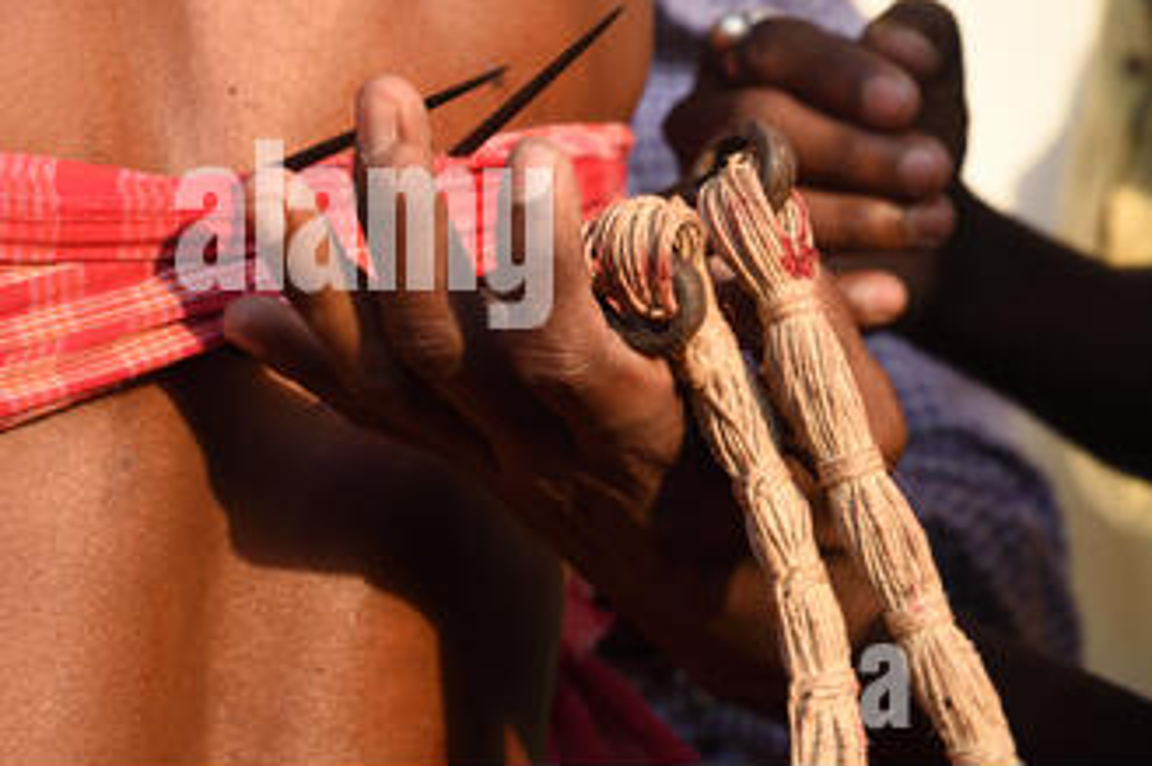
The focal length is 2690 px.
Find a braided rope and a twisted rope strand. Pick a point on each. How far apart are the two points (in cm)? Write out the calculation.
Braided rope: at (747, 466), depth ≈ 64.2 cm
Twisted rope strand: at (849, 463), depth ≈ 64.8 cm
Difference in the image plane ≈ 2.5 cm
Depth difference = 64.8 − 64.2 = 0.6 cm
Straight-line distance = √(difference in the image plane² + depth difference²) = √(2.5² + 0.6²) = 2.6 cm
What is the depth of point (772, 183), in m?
0.652
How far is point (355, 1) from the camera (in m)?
0.743
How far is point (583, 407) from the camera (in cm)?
63.2
